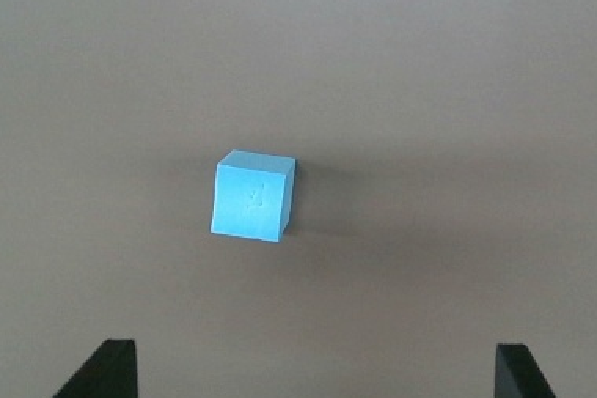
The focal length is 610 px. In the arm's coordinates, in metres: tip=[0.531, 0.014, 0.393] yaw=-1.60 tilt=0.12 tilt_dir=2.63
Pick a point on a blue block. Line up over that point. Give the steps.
Blue block: at (252, 203)
Going straight down, the gripper lands at: (370, 108)
Gap right in the image: about -0.098 m
Gap up in the image: about -0.069 m
Image right, in the arm's axes = (cos(yaw), sin(yaw)) = (cos(-1.60), sin(-1.60)) = (-0.029, -1.000)
Image up, in the arm's axes = (-sin(yaw), cos(yaw)) = (1.000, -0.029)
Move = gap right * image right + gap up * image up = -0.098 * (-0.029, -1.000) + (-0.069) * (1.000, -0.029) = (-0.066, 0.100) m
Target = tip + move = (0.531, 0.014) + (-0.066, 0.100) = (0.465, 0.114) m
Distance to move = sqrt((-0.066)^2 + 0.100^2) = 0.120 m
Lined up to begin with (within 0.02 m)? 0.120 >= 0.02, so no
